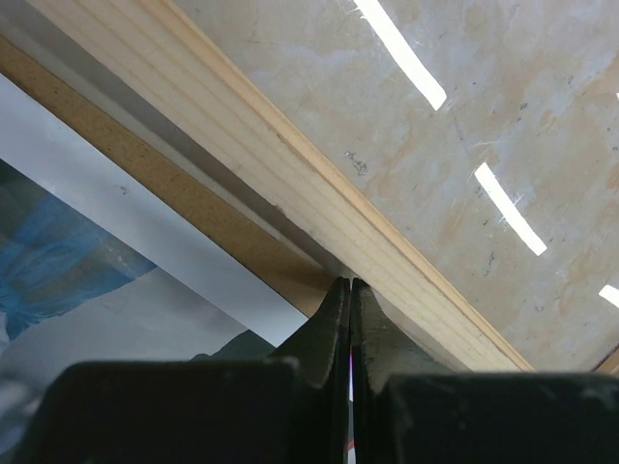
Input: Ranking the spot at pixel (595,103) and the spot at pixel (261,246) by distance from the camera, which comes out farther?
Output: The spot at pixel (595,103).
Input: Quick one: depth of the spot at pixel (455,200)?
Output: 15.5cm.
Input: Report the point-to-point distance between the spot at pixel (30,62) and the spot at pixel (157,284).
Output: 6.3cm.
Input: How much is the distance from the spot at pixel (304,172) to the spot at pixel (261,246)?
Output: 2.7cm.
